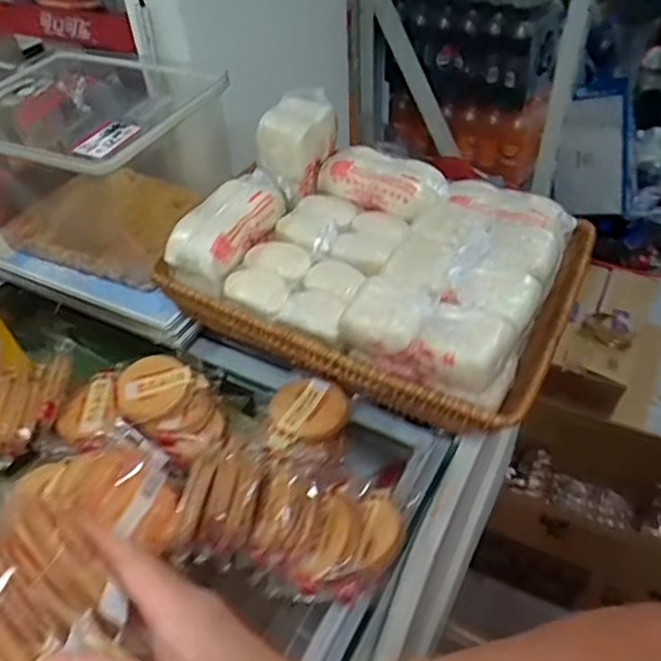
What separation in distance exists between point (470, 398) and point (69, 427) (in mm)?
424

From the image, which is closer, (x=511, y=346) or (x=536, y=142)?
(x=511, y=346)

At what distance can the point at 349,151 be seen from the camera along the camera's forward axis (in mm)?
792

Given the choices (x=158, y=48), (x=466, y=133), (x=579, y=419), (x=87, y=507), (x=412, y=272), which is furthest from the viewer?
(x=466, y=133)

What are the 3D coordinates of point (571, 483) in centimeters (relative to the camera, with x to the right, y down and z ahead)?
(49.8, 31.5, 124.4)

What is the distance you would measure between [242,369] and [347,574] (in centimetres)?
31.4

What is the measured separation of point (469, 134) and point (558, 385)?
1.881 ft

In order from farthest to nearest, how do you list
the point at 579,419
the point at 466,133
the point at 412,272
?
the point at 466,133, the point at 579,419, the point at 412,272

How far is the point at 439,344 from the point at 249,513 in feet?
0.739

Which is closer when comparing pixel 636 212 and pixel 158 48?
pixel 158 48

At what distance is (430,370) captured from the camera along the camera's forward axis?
567 mm

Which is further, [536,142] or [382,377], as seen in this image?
[536,142]

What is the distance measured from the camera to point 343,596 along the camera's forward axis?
1.680ft

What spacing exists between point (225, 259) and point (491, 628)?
1005 mm

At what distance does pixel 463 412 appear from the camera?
22.04 inches

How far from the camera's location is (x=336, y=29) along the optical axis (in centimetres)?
109.7

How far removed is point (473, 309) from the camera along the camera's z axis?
568 mm

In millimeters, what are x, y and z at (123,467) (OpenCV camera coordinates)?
(-200, 133, 583)

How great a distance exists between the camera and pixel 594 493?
124.1 centimetres

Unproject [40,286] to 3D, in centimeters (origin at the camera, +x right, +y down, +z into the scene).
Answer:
(-40.1, -6.0, 83.3)

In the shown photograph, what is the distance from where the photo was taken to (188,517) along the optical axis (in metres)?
0.523

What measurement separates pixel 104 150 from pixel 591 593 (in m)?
1.147

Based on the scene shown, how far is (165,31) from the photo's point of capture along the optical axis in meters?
0.775
